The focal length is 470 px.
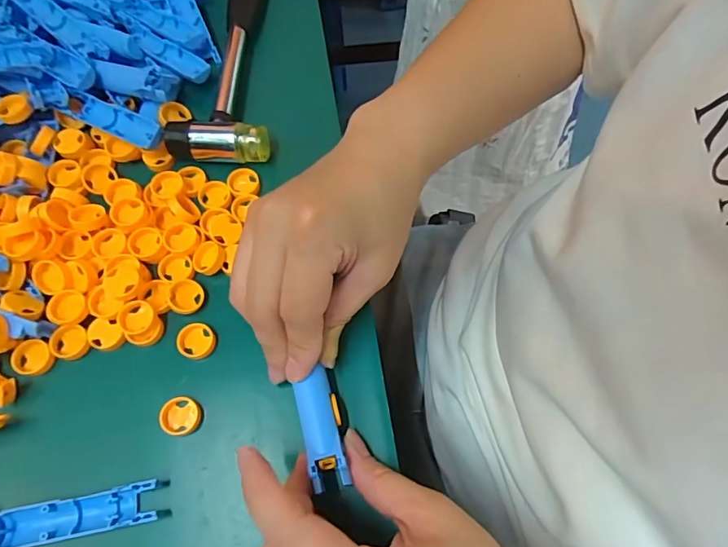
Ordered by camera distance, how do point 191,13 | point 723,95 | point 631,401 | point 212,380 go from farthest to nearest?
point 191,13
point 212,380
point 631,401
point 723,95

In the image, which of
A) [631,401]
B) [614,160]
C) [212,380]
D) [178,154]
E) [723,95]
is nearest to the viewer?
[723,95]

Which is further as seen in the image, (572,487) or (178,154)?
(178,154)

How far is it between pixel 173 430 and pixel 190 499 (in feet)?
0.119

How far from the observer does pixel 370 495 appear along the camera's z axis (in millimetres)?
215

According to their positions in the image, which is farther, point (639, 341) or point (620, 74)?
point (620, 74)

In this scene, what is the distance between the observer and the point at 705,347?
0.594ft

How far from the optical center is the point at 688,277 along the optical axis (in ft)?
0.607

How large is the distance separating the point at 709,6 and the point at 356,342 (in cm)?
22.5

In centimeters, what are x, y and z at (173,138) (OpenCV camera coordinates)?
(-11.8, -8.3, 30.5)

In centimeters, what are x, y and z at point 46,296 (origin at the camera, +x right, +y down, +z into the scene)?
(-17.9, 1.4, 27.3)

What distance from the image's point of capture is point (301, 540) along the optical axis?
0.557 feet

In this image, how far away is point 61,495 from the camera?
242mm

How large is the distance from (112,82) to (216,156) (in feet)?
0.280

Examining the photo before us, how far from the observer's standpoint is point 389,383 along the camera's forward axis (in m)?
0.367

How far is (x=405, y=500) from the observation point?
210 millimetres

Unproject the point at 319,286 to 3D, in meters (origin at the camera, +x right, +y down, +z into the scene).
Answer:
(-0.020, 0.007, 0.212)

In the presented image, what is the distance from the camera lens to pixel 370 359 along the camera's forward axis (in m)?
0.264

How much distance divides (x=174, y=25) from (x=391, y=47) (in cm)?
78.6

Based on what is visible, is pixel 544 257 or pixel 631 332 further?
pixel 544 257

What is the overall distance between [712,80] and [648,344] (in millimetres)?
112

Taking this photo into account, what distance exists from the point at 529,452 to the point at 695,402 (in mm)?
108

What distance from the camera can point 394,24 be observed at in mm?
1394
